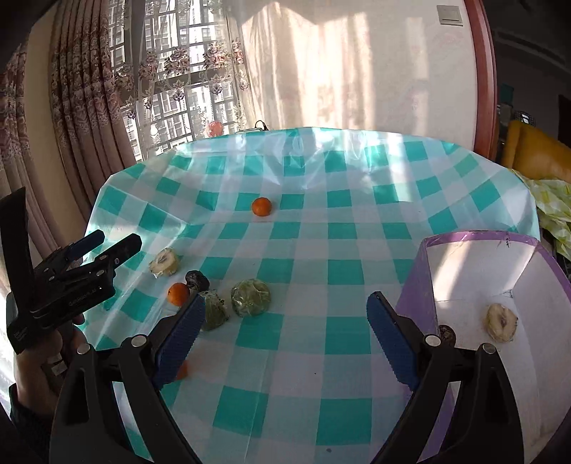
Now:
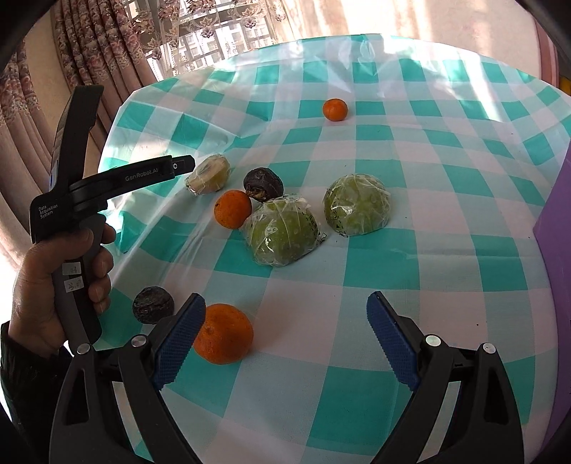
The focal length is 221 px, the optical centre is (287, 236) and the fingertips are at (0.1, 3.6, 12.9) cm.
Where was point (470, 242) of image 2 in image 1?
[324, 322]
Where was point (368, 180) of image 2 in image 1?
[254, 284]
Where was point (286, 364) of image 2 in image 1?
[203, 383]
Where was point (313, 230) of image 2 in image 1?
[220, 314]
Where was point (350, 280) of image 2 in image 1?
[239, 342]
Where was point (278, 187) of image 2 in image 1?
[205, 284]
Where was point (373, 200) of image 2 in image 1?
[254, 298]
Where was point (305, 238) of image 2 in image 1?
[215, 319]
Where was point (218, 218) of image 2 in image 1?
[170, 300]
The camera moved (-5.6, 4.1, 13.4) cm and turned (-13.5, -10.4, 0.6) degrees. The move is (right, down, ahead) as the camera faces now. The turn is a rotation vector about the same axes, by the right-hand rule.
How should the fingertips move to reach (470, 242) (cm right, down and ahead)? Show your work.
Same point in image 1: (324, 322)
Lens distortion: too large to triangulate
Estimated depth ≈ 13.7 cm
Right of the camera ≈ 15.4 cm
Down from the camera ≈ 0.5 cm
From the fingertips = (right, down, depth) - fingertips = (15.4, 0.5, 13.7) - (0.1, 3.6, 12.9) = (15.3, -3.1, 0.8) cm
Is that point where the fingertips would close? no
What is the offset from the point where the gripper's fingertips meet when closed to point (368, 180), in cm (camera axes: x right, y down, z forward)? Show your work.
Same point in image 1: (254, 284)
Lens distortion: too large to triangulate
Estimated depth ≈ 16.7 cm
Right of the camera ≈ 6.6 cm
Down from the camera ≈ -4.6 cm
From the fingertips = (right, down, depth) - fingertips = (6.6, -4.6, 16.7) - (0.1, 3.6, 12.9) = (6.5, -8.2, 3.8) cm
Is that point where the fingertips would close? no
